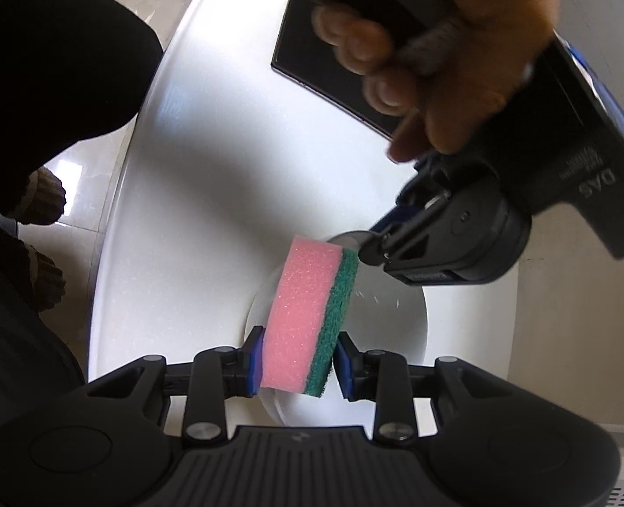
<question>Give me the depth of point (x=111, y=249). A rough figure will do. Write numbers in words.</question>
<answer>seven inches</answer>
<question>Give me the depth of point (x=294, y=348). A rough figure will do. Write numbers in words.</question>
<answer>five inches</answer>
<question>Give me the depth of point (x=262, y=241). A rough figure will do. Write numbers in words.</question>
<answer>ten inches</answer>
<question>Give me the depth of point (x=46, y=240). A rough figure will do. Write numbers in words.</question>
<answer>twenty-nine inches</answer>
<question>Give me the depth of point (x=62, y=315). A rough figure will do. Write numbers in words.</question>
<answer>thirty inches</answer>
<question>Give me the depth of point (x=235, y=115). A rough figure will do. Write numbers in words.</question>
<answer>ten inches</answer>
